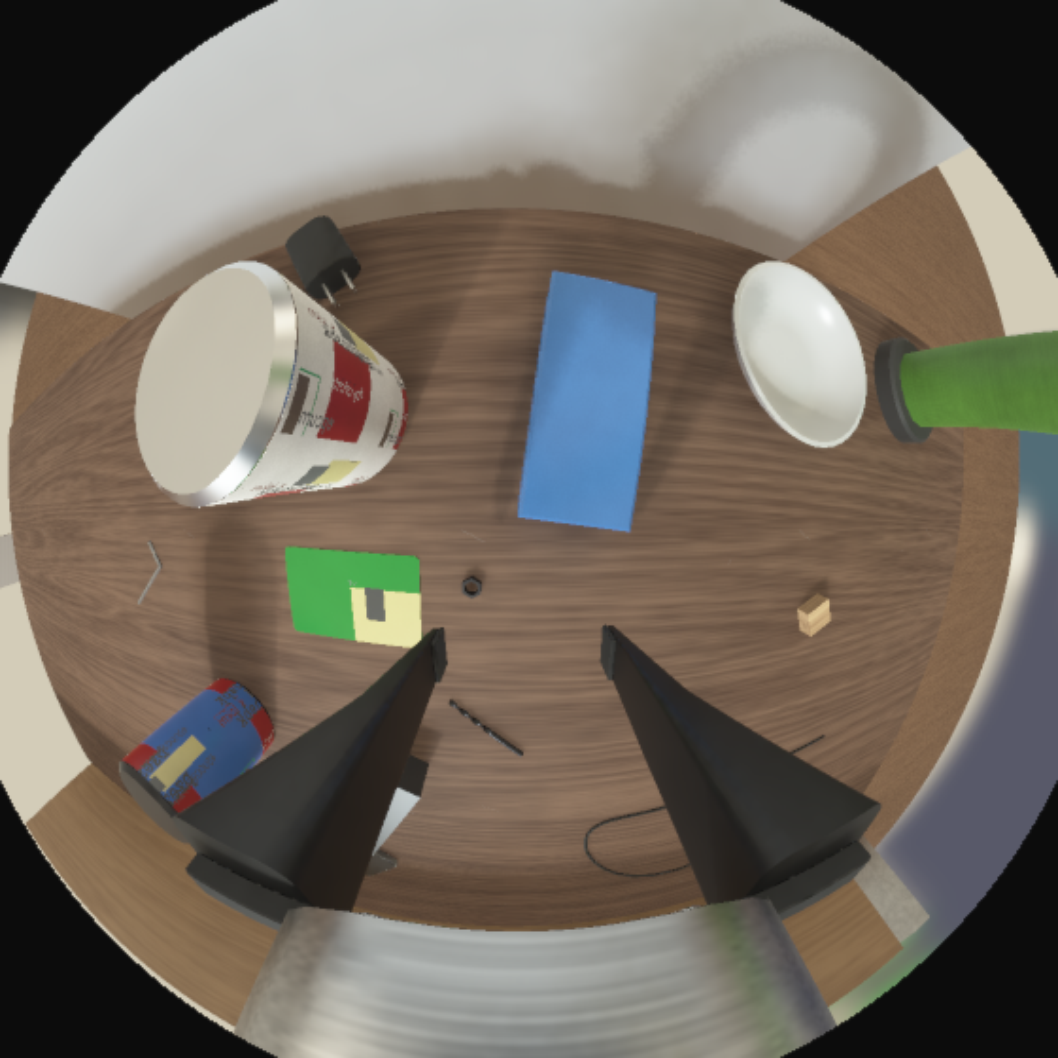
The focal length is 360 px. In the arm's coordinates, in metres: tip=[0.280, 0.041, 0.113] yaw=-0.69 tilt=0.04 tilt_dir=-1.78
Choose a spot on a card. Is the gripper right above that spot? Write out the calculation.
Card: pixel (356, 596)
Going straight down, the gripper lands at: (521, 602)
Error right in the picture: about -0.093 m
Error up in the picture: about 0.003 m
Picture right, in the arm's axes = (cos(yaw), sin(yaw)) = (cos(-0.69), sin(-0.69)) = (0.771, -0.637)
Picture up, in the arm's axes = (-sin(yaw), cos(yaw)) = (0.637, 0.771)
Move = error right * picture right + error up * picture up = -0.093 * (0.771, -0.637) + 0.003 * (0.637, 0.771) = (-0.070, 0.062) m
New position = tip + move = (0.280, 0.041) + (-0.070, 0.062) = (0.210, 0.103) m
Length of the move = sqrt((-0.070)^2 + 0.062^2) = 0.094 m
Lined up (within 0.02 m)? 0.094 >= 0.02, so no
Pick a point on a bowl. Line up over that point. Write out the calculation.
Bowl: pixel (800, 354)
Going straight down, the gripper lands at: (521, 602)
Error right in the picture: about 0.179 m
Error up in the picture: about 0.151 m
Picture right, in the arm's axes = (cos(yaw), sin(yaw)) = (cos(-0.69), sin(-0.69)) = (0.771, -0.637)
Picture up, in the arm's axes = (-sin(yaw), cos(yaw)) = (0.637, 0.771)
Move = error right * picture right + error up * picture up = 0.179 * (0.771, -0.637) + 0.151 * (0.637, 0.771) = (0.234, 0.002) m
New position = tip + move = (0.280, 0.041) + (0.234, 0.002) = (0.514, 0.043) m
Length of the move = sqrt(0.234^2 + 0.002^2) = 0.234 m
Lined up to begin with (within 0.02 m)? 0.234 >= 0.02, so no
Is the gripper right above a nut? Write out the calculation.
Nut: pixel (477, 582)
Going straight down, the gripper lands at: (521, 602)
Error right in the picture: about -0.023 m
Error up in the picture: about 0.014 m
Picture right, in the arm's axes = (cos(yaw), sin(yaw)) = (cos(-0.69), sin(-0.69)) = (0.771, -0.637)
Picture up, in the arm's axes = (-sin(yaw), cos(yaw)) = (0.637, 0.771)
Move = error right * picture right + error up * picture up = -0.023 * (0.771, -0.637) + 0.014 * (0.637, 0.771) = (-0.009, 0.025) m
New position = tip + move = (0.280, 0.041) + (-0.009, 0.025) = (0.271, 0.066) m
Length of the move = sqrt((-0.009)^2 + 0.025^2) = 0.027 m
Lined up (within 0.02 m)? 0.027 >= 0.02, so no
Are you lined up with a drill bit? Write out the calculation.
Drill bit: pixel (488, 730)
Going straight down, the gripper lands at: (521, 602)
Error right in the picture: about -0.022 m
Error up in the picture: about -0.086 m
Picture right, in the arm's axes = (cos(yaw), sin(yaw)) = (cos(-0.69), sin(-0.69)) = (0.771, -0.637)
Picture up, in the arm's axes = (-sin(yaw), cos(yaw)) = (0.637, 0.771)
Move = error right * picture right + error up * picture up = -0.022 * (0.771, -0.637) + (-0.086) * (0.637, 0.771) = (-0.072, -0.052) m
New position = tip + move = (0.280, 0.041) + (-0.072, -0.052) = (0.208, -0.011) m
Length of the move = sqrt((-0.072)^2 + (-0.052)^2) = 0.089 m
Lined up (within 0.02 m)? 0.089 >= 0.02, so no
